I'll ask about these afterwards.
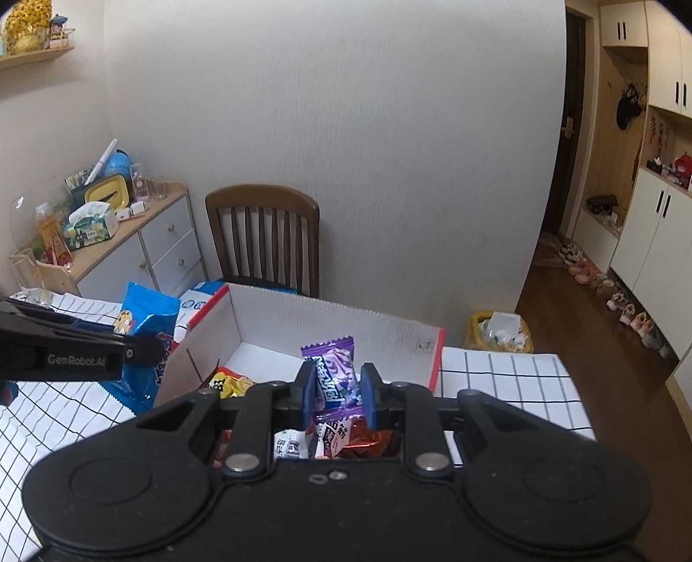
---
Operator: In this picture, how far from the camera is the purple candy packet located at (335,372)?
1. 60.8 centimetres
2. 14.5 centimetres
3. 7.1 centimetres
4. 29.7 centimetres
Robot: 2.
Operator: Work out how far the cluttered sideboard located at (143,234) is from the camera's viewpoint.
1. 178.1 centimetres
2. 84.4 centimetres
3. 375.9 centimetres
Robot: 2.
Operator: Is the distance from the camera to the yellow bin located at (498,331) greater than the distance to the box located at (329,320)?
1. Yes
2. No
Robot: 1.
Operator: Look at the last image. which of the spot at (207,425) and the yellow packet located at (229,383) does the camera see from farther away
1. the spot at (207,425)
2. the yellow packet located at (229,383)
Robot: 2.
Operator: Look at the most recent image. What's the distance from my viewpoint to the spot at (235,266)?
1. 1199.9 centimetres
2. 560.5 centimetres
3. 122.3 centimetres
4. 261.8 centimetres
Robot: 3.
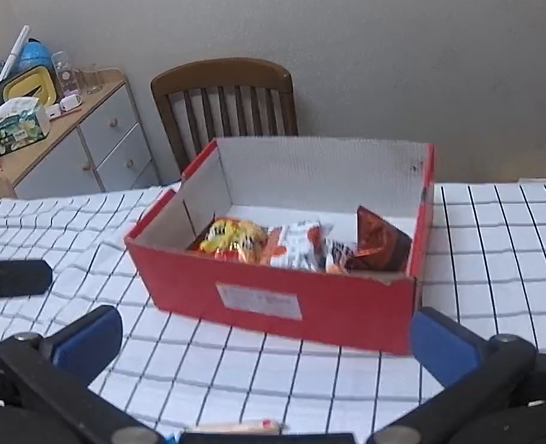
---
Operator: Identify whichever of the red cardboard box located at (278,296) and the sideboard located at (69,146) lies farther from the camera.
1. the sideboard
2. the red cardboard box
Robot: 1.
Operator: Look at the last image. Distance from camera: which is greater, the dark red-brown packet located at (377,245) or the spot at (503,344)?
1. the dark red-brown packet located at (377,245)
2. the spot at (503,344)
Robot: 1.
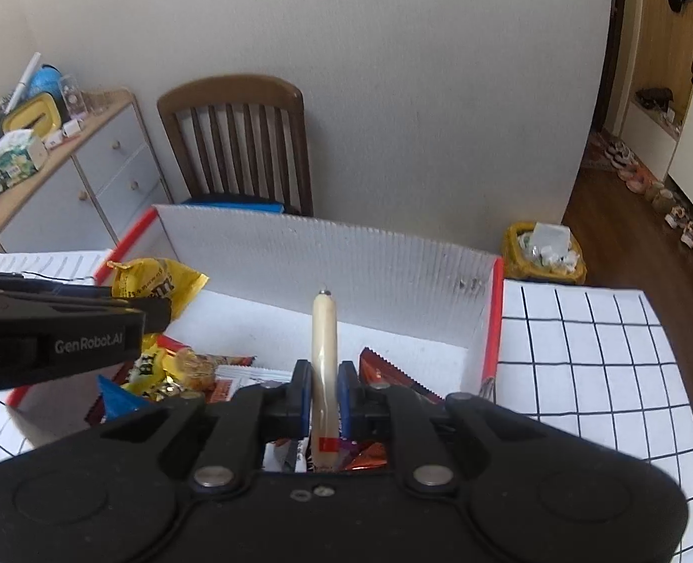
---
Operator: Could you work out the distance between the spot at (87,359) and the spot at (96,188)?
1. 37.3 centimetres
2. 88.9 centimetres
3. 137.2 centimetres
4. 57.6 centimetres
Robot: 2.
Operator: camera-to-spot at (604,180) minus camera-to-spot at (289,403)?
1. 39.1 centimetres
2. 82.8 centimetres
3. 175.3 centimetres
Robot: 3.
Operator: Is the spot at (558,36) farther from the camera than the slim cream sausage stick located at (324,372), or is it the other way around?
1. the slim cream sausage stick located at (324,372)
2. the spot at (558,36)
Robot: 2.
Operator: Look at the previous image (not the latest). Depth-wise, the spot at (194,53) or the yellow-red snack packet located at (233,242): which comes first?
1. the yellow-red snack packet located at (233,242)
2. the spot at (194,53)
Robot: 1.
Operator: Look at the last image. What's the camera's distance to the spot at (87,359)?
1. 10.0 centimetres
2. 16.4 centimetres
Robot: 1.
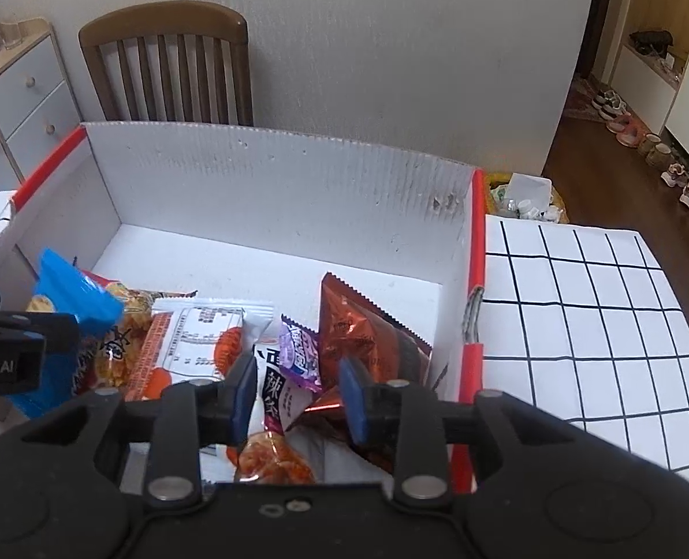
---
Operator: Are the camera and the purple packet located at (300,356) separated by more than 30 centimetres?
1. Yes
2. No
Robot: 2.
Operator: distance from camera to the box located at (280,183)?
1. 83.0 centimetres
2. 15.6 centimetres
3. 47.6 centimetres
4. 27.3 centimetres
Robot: 4.
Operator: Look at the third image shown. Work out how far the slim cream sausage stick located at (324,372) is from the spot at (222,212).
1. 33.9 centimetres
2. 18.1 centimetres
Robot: 2.
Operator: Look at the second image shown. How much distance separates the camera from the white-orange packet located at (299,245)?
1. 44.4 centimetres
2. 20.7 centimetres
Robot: 1.
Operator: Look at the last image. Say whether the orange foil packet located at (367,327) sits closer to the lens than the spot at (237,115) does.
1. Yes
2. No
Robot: 1.
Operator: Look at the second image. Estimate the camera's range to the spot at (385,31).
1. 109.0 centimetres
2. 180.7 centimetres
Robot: 1.
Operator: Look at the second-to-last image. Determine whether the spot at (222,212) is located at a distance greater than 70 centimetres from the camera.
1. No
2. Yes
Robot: 1.
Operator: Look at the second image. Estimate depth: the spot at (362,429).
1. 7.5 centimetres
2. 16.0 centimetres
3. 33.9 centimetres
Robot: 3.
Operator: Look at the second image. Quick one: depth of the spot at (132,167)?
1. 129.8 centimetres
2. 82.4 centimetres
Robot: 1.
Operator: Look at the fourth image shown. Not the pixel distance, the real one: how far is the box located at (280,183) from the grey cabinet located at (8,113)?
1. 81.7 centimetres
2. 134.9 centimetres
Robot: 1.
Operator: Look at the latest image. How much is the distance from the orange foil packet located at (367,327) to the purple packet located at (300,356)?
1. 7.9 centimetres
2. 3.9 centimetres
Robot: 2.
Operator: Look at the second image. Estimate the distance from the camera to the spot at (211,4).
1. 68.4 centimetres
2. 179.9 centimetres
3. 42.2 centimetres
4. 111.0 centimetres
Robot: 4.
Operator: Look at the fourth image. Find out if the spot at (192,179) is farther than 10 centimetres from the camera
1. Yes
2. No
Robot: 1.
